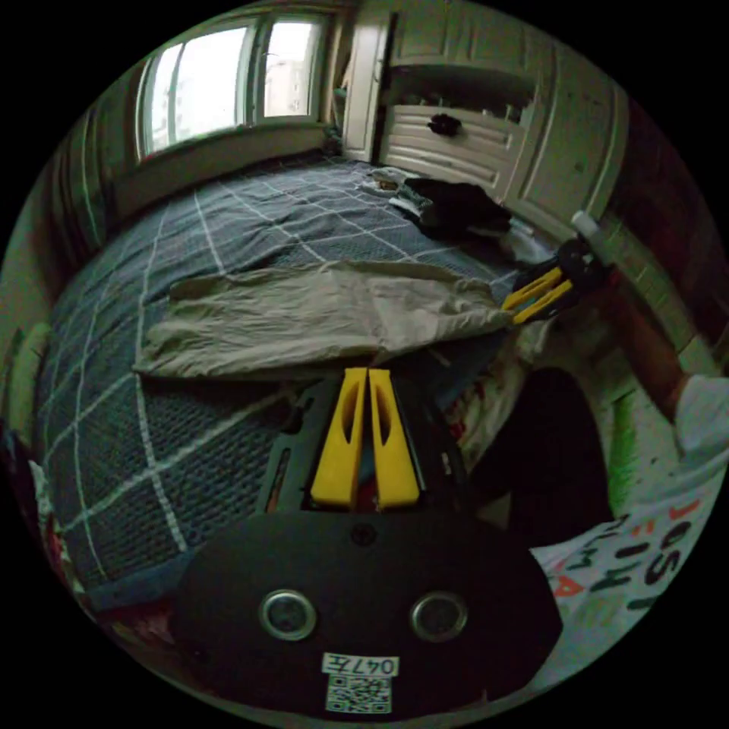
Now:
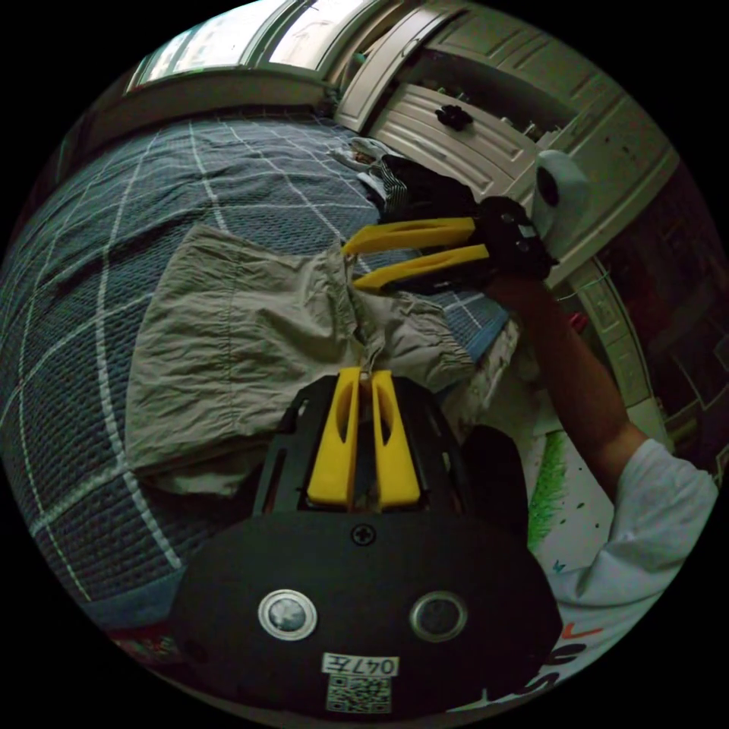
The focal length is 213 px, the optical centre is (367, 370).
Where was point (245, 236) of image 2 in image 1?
[333, 258]
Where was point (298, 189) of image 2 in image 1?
[351, 222]
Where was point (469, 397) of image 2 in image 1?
[522, 343]
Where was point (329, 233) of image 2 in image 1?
[389, 248]
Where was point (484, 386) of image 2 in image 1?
[533, 337]
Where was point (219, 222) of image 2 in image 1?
[310, 251]
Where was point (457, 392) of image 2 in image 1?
[511, 339]
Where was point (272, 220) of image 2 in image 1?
[346, 246]
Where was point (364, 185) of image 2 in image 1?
[397, 208]
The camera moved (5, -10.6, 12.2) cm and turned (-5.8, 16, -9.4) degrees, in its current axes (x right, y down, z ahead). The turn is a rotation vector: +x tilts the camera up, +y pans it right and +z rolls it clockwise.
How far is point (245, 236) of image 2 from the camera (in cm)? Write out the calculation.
Same point in image 1: (333, 258)
Lens distortion: too large to triangulate
Estimated depth ~ 27.6 cm
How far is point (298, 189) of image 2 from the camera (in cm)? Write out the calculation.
Same point in image 1: (351, 222)
Lens distortion: too large to triangulate
Estimated depth ~ 40.3 cm
